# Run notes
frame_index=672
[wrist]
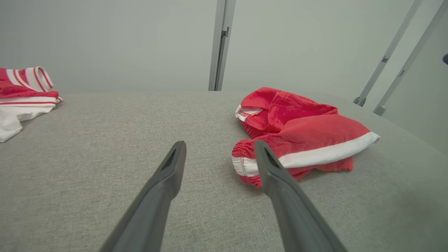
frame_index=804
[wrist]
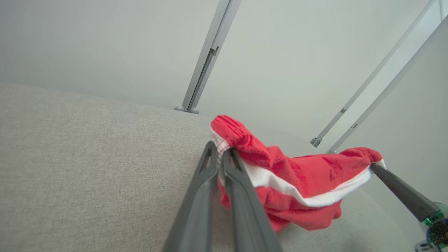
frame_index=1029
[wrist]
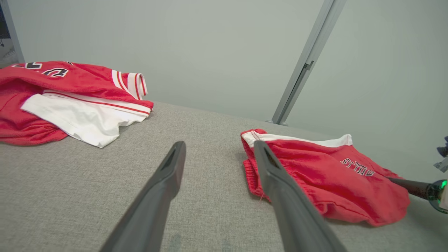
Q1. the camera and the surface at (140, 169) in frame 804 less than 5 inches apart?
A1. Nope.

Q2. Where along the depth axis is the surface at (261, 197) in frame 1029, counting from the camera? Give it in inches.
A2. 8.5 inches.

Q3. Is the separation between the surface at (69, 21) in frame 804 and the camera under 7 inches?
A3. Nope.

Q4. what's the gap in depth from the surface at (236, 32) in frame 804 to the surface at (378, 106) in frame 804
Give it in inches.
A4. 16.9 inches.

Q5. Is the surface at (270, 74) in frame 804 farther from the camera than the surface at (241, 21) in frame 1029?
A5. Yep.

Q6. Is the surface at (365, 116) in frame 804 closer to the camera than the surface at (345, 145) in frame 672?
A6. Nope.

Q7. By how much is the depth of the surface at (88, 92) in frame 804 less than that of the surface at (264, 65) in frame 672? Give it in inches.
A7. 10.1 inches.

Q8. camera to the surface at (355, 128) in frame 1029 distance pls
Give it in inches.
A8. 30.7 inches.

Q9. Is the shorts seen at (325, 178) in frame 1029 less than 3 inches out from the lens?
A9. Nope.

